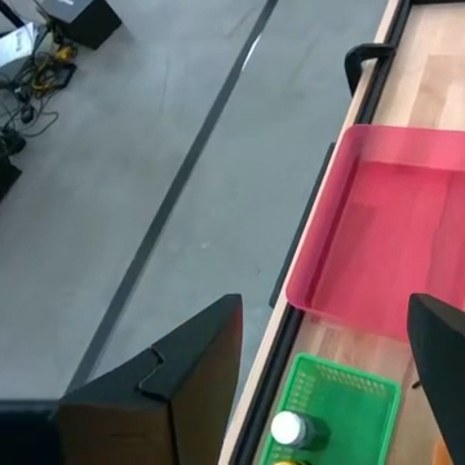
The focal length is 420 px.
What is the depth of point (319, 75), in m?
1.963
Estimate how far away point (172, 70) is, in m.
2.393
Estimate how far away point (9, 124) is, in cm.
266.2
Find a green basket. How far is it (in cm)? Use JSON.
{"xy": [350, 398], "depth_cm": 45.9}
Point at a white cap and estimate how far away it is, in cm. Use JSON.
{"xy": [287, 424], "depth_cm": 37.6}
